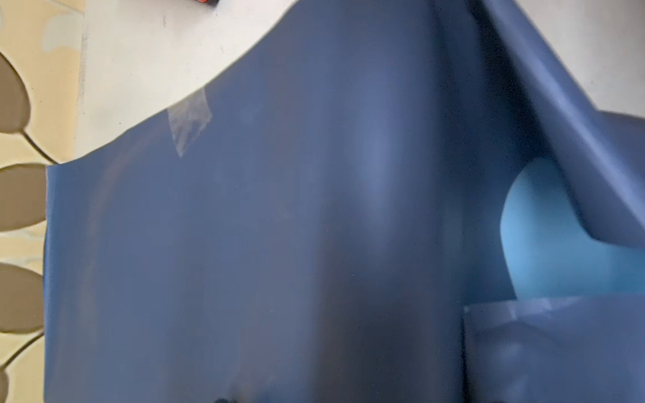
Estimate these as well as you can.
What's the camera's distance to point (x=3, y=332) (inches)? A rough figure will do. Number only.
18

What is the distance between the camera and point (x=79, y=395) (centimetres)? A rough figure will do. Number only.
17

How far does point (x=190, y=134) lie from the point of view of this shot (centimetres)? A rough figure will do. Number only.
13

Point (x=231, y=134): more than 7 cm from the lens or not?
yes

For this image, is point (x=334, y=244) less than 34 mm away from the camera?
no

